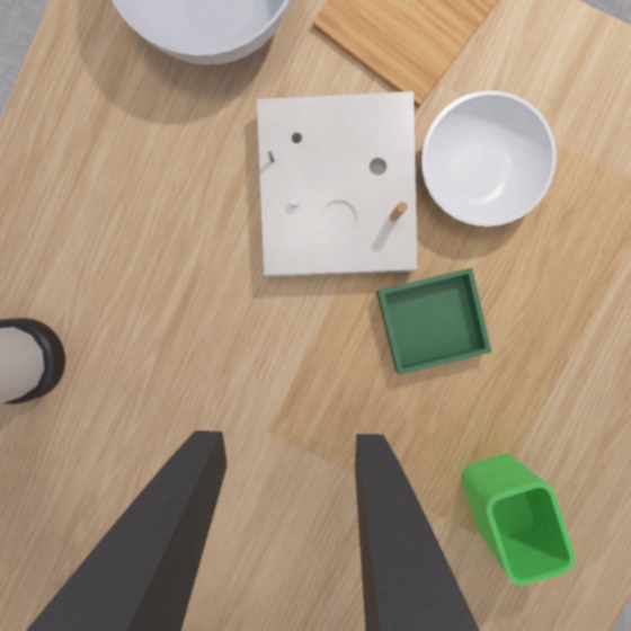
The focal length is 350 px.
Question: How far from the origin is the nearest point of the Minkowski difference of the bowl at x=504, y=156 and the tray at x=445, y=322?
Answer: 4.1 centimeters

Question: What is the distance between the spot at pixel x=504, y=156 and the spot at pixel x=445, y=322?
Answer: 18.0 centimeters

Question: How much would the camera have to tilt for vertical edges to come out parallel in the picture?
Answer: 87 degrees

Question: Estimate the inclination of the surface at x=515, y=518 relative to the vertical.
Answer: 90 degrees

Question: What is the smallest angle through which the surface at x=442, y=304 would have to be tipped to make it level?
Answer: 0 degrees

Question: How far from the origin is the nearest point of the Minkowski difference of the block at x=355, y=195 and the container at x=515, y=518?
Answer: 21.6 centimeters

